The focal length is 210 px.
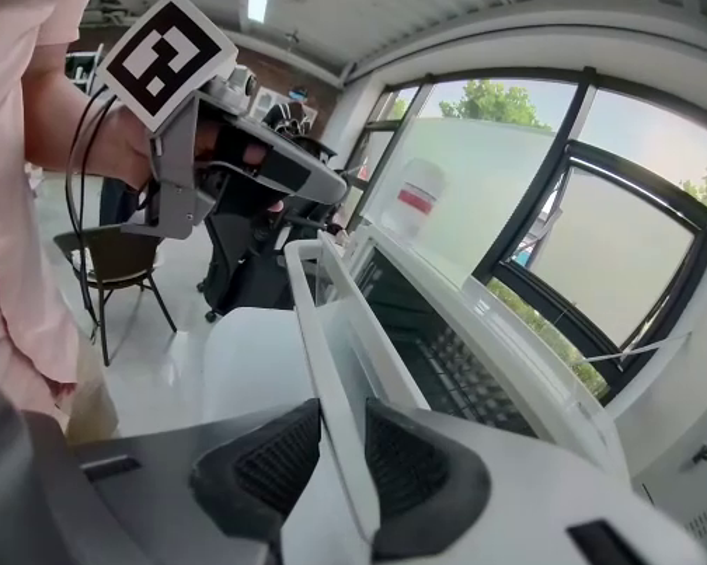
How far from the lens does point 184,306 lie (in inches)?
41.78

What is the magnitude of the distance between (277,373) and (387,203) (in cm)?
106.2

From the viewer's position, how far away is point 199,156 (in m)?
0.112

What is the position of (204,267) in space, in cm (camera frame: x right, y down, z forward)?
(-113.0, -13.0, 140.5)

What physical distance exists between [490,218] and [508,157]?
0.447 metres

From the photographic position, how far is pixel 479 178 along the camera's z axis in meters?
1.284

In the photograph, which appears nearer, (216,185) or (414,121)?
(216,185)

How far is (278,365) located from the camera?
0.350 m

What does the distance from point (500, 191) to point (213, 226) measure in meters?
1.533

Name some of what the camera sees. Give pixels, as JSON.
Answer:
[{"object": "white door handle", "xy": [319, 341]}]

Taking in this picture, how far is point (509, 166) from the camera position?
3.626ft

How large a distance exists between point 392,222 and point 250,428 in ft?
3.843

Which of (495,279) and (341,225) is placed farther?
(341,225)

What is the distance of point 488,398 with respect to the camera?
324 mm

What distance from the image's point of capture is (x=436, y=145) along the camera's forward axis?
1620 millimetres

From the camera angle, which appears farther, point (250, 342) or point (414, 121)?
point (414, 121)

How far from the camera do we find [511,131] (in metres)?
1.100

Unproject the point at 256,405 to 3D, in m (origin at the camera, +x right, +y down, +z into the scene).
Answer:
(-0.145, 0.183, 0.269)
